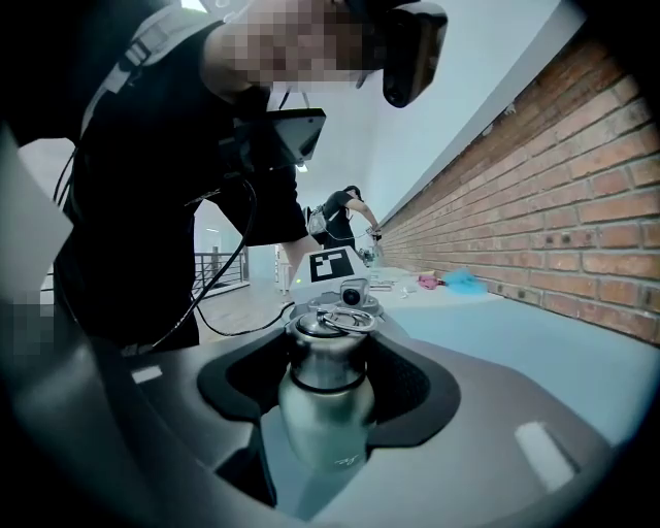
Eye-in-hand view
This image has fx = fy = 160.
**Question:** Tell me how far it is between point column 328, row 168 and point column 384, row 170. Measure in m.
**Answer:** Just about 2.531 m.

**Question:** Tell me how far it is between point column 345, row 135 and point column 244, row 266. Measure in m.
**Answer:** Just about 3.613 m.

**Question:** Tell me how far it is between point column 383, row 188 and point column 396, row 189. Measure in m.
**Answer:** Just about 0.464 m.

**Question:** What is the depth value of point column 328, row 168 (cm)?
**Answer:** Roughly 355.7 cm.

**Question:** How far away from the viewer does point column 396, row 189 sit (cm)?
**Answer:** 126.4 cm, roughly.

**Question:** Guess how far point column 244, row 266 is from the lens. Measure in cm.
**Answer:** 362.4 cm, roughly.

